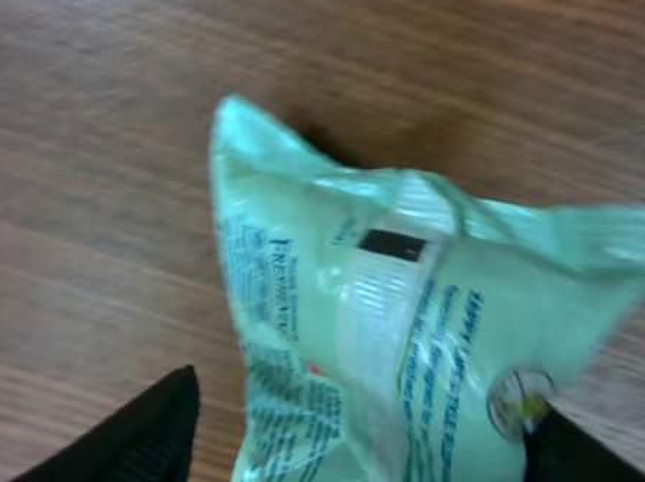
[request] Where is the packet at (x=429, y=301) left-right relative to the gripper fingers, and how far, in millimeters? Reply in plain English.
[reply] The side offset from the fingertips to the packet at (x=429, y=301) works out to 16 millimeters right.
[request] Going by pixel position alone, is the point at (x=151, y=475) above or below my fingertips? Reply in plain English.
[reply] The point at (x=151, y=475) appears below the fingertips in the picture.
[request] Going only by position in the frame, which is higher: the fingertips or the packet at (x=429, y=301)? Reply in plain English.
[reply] The packet at (x=429, y=301) is higher in the frame.
